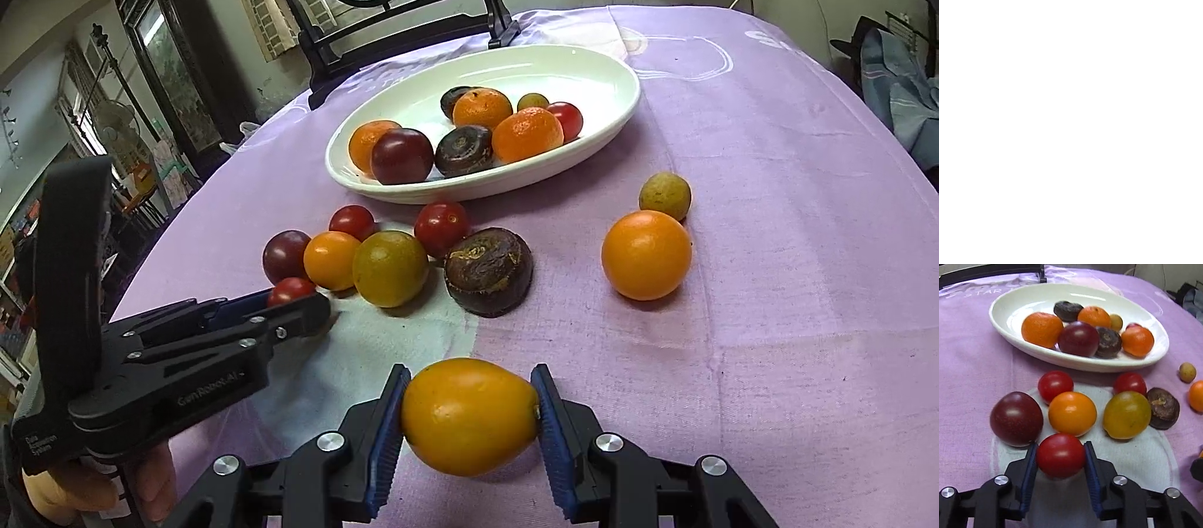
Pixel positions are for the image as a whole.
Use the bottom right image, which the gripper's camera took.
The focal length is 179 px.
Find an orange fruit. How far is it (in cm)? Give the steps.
Position in the image: (1072, 413)
Edges: (1048, 407), (1096, 419)
Size in the image = √((1096 - 1048)² + (419 - 407)²) = 49 px
True size ≈ 3.6 cm
Distance = focal length · true size / size in the image = 179 · 3.6 / 49 = 13.2 cm
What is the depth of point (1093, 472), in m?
0.09
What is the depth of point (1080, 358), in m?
0.14
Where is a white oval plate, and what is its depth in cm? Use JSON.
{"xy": [1010, 312], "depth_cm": 23.5}
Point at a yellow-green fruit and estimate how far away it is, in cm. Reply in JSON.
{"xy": [1126, 414], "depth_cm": 12.3}
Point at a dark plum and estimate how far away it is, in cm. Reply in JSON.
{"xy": [1016, 418], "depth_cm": 11.3}
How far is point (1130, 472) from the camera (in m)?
0.13
